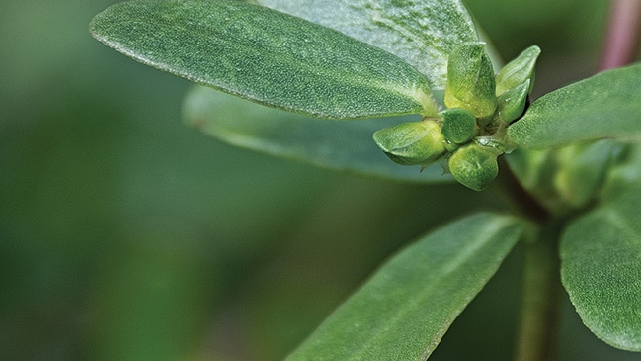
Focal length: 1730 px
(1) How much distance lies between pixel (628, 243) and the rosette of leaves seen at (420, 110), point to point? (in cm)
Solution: approx 1.7 cm
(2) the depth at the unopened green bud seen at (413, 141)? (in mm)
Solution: Close to 117 mm.
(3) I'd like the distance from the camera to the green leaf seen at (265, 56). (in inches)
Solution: Somewhere near 4.3 in.
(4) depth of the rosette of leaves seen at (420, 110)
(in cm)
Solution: 11.6 cm from the camera.
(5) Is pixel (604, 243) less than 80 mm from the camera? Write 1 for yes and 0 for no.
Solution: 0
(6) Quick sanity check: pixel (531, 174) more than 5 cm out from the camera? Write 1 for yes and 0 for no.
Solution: 1
